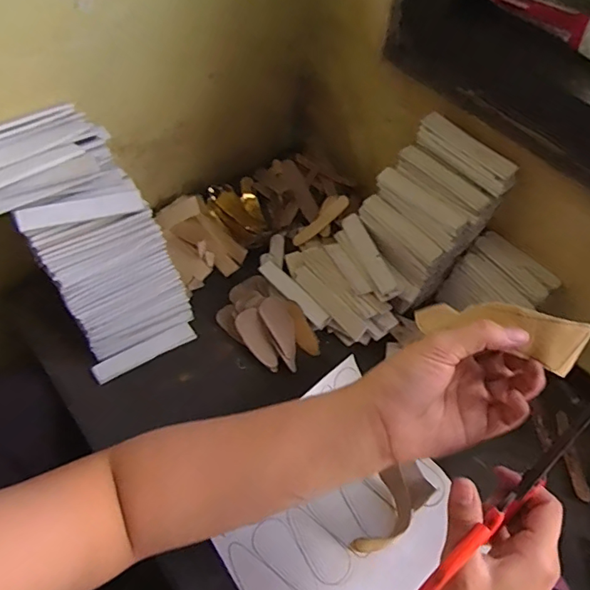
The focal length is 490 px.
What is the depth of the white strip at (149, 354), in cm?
52.4
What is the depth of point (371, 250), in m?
0.549
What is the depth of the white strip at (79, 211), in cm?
45.8
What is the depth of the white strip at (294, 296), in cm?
56.1
